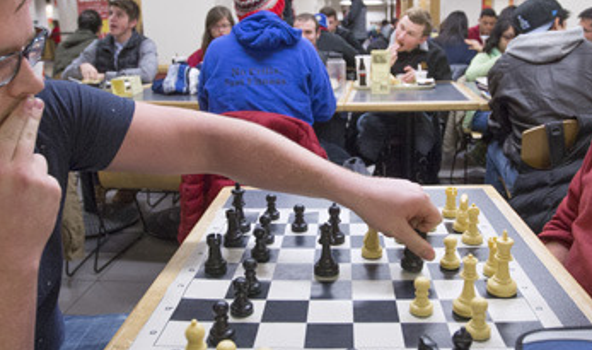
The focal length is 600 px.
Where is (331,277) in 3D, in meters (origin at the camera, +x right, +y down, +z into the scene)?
(0.08, 0.21, 1.25)

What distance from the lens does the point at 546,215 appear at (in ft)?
7.88

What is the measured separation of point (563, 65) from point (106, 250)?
2849mm

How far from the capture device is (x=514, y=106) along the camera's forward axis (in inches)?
125

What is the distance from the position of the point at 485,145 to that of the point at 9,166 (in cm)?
422

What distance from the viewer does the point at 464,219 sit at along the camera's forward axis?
1477 mm

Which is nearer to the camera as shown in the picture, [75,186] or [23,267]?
[23,267]

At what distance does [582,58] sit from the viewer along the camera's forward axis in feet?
10.0

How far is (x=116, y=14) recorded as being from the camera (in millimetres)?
5593

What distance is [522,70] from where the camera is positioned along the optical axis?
10.3 ft

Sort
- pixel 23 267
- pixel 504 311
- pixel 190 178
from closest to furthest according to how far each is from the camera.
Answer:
pixel 23 267 → pixel 504 311 → pixel 190 178

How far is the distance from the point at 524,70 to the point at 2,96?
9.03 ft

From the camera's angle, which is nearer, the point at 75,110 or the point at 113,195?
the point at 75,110

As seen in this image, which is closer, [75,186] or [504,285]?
[504,285]

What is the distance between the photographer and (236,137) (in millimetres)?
1445

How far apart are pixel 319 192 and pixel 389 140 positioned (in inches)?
125

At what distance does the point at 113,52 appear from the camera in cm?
576

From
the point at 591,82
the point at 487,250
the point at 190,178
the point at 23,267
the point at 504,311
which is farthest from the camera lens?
the point at 591,82

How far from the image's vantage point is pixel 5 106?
1031 mm

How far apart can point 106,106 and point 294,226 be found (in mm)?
529

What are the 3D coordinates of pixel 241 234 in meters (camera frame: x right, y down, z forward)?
(-0.13, 0.14, 1.45)

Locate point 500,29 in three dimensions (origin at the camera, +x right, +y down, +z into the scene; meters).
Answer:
(1.75, -1.23, 5.03)

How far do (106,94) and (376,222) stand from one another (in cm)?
70
